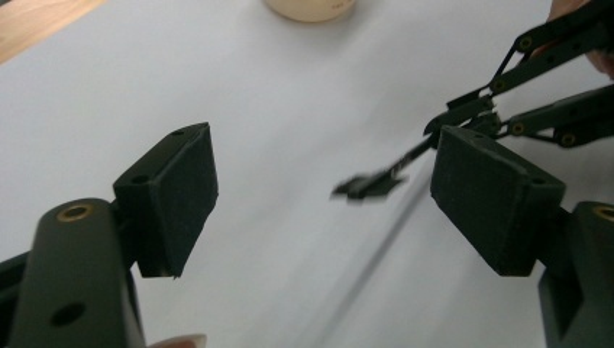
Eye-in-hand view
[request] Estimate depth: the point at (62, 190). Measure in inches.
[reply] 9.1 inches
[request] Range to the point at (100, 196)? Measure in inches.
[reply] 9.1 inches
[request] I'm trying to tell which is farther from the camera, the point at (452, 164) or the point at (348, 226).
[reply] The point at (348, 226)
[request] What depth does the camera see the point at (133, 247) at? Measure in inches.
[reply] 2.9 inches
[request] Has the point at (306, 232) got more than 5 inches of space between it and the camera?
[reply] Yes
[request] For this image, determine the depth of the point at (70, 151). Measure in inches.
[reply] 9.6 inches
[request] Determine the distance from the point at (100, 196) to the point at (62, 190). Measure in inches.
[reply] 1.1 inches
